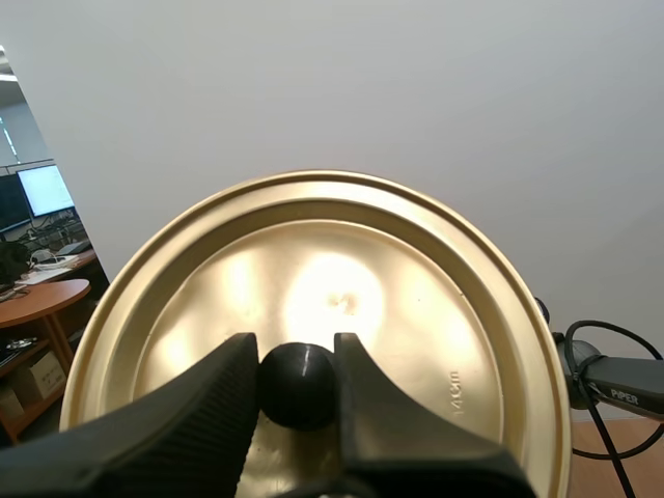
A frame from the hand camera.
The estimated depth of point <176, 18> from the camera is 51 centimetres.
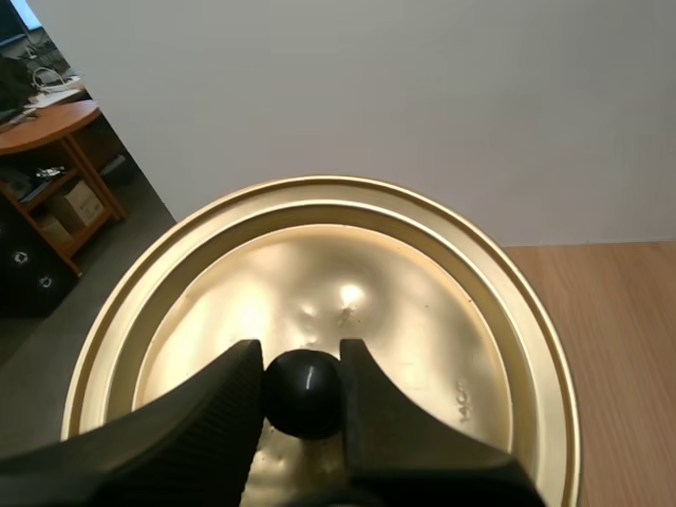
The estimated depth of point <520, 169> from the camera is 48 centimetres.
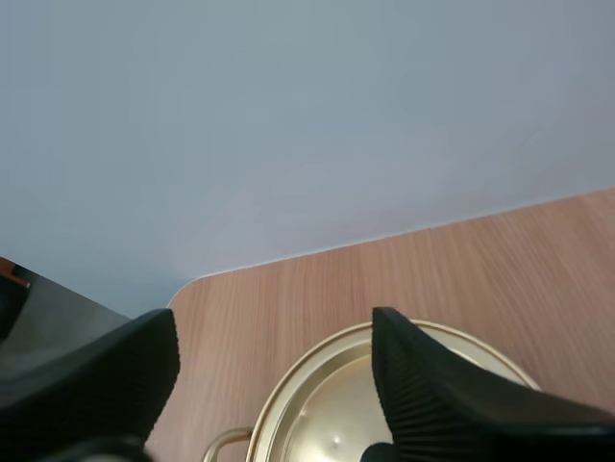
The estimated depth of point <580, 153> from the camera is 28 centimetres.
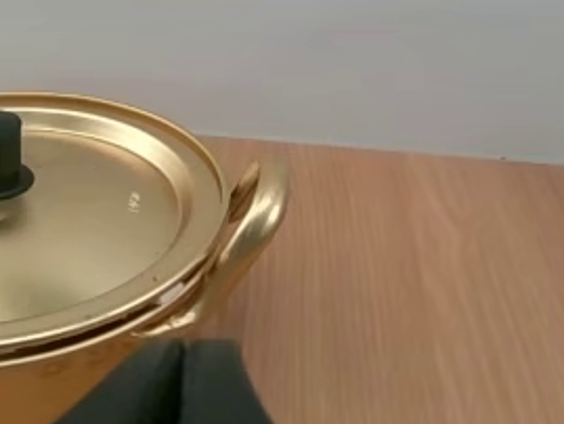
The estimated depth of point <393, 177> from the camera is 48 centimetres.
